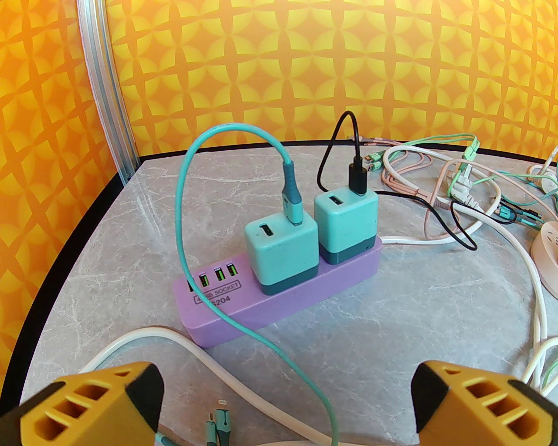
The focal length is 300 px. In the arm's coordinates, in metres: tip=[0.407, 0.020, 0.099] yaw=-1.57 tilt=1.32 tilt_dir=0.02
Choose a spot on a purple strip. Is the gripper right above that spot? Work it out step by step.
Purple strip: at (305, 300)
Spot straight below the gripper: (279, 418)
Error right in the picture ~ 0.022 m
Error up in the picture ~ 0.083 m
Picture right, in the arm's axes = (cos(yaw), sin(yaw)) = (cos(-1.57), sin(-1.57)) = (0.001, -1.000)
Picture up, in the arm's axes = (-sin(yaw), cos(yaw)) = (1.000, 0.001)
Move = error right * picture right + error up * picture up = 0.022 * (0.001, -1.000) + 0.083 * (1.000, 0.001) = (0.083, -0.022) m
New position = tip + move = (0.407, 0.020) + (0.083, -0.022) = (0.490, -0.002) m
Distance to move = sqrt(0.083**2 + (-0.022)**2) = 0.086 m
Lined up (within 0.02 m)? 0.086 >= 0.02, so no
